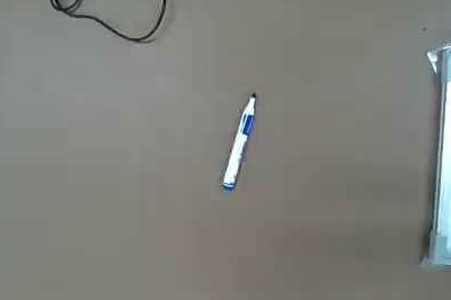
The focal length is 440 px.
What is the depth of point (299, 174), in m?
0.613
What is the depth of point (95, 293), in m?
0.641
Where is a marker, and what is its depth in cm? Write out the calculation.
Pixel: (247, 116)
Endpoints: (226, 189), (254, 94)
Apparent span = sqrt((254 - 226)^2 + (189 - 94)^2) = 99 px
Actual span: about 13.7 cm
Depth = focal length * actual span / apparent span = 440 * 13.7 / 99 = 60.9 cm
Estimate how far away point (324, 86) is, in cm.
59.9
